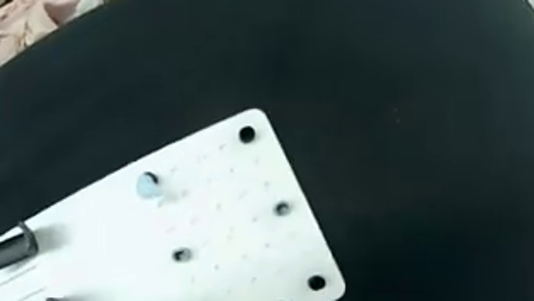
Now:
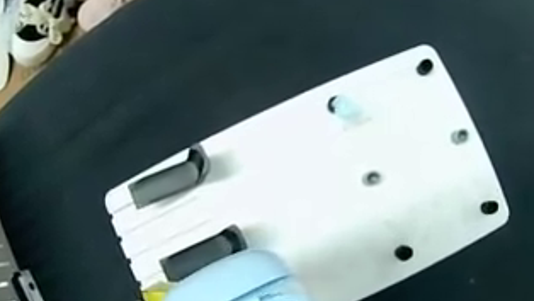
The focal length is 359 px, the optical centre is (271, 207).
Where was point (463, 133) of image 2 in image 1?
[284, 205]
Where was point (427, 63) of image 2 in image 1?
[248, 131]
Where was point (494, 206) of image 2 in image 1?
[320, 281]
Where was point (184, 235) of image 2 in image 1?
[25, 300]
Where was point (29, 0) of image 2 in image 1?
out of view
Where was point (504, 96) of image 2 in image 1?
[348, 158]
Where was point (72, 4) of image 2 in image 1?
out of view
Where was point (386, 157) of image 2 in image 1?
[198, 233]
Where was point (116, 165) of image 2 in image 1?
out of view
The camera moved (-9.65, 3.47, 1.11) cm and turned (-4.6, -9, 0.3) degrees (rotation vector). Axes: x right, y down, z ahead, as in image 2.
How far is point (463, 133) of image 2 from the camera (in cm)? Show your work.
Same point in image 1: (284, 205)
Lens distortion: too large to triangulate
Depth ≈ 24.4 cm
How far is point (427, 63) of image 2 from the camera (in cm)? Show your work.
Same point in image 1: (248, 131)
Lens distortion: too large to triangulate
Depth ≈ 24.3 cm
